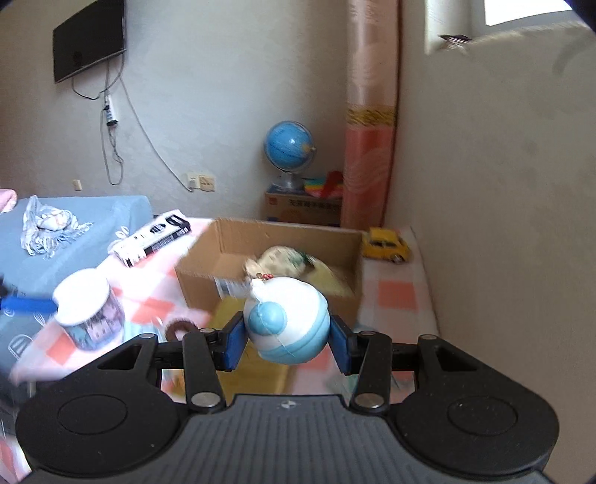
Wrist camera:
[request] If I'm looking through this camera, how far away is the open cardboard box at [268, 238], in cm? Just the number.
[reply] 41.9
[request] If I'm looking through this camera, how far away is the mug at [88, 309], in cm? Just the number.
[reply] 27.1
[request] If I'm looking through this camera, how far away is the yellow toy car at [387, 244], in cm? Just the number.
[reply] 42.8
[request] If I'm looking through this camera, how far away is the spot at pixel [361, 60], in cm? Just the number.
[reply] 61.5
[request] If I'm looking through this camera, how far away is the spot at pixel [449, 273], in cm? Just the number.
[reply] 31.9
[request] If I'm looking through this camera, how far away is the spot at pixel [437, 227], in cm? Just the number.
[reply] 38.3
